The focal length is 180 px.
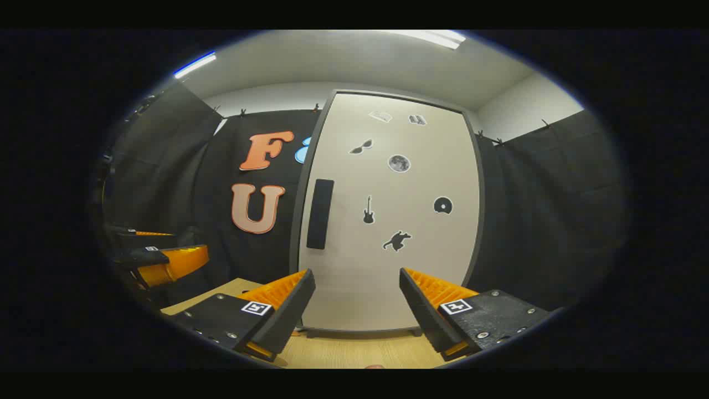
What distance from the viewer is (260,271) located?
2.759ft

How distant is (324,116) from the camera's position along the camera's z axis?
0.365 m

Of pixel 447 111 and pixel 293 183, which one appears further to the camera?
pixel 293 183

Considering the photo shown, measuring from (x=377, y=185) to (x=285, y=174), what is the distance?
2.296ft

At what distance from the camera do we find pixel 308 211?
1.025ft

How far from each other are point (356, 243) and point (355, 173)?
0.486 feet

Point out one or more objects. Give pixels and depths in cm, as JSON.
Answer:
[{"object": "black upright handle", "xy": [320, 214], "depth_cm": 29.8}]

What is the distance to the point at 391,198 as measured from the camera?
32.6cm

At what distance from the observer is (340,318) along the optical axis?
0.970 ft

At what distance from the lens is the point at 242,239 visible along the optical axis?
0.869 m

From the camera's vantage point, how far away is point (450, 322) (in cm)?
5.7

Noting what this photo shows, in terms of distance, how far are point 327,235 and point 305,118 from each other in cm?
94.9

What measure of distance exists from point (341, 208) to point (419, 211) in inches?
5.79

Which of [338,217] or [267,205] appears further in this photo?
[267,205]

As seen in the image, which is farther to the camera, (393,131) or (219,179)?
(219,179)

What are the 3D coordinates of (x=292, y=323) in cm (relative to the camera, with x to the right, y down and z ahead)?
(-3.9, 8.4, 8.1)

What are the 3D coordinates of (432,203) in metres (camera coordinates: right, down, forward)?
(0.153, -0.001, 0.325)

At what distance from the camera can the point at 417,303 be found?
0.096 metres
